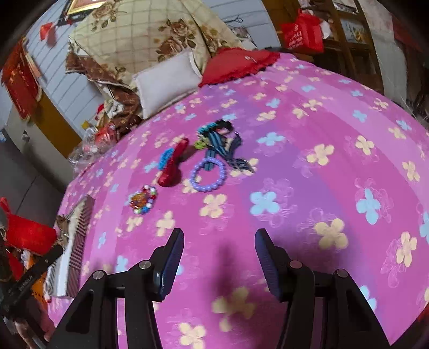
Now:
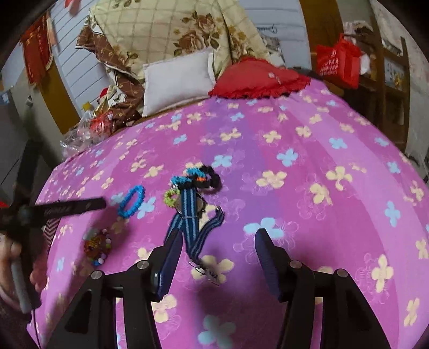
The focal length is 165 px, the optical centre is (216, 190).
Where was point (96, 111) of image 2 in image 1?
[97, 126]
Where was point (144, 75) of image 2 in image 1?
[135, 84]
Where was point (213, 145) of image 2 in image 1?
[219, 112]
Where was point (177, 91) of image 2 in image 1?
[170, 90]
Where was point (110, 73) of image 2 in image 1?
[104, 88]
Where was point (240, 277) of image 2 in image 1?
[265, 164]
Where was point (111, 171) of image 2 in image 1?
[135, 156]
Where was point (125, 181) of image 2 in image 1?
[153, 155]
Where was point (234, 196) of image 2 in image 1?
[244, 130]
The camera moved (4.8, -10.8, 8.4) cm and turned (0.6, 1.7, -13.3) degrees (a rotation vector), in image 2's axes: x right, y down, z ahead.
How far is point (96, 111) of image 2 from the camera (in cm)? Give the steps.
Same point in image 1: (97, 126)
Lens distortion: too large to triangulate
Depth ≈ 79.0 cm
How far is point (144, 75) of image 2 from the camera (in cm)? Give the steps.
Same point in image 1: (135, 84)
Lens distortion: too large to triangulate
Depth ≈ 75.4 cm
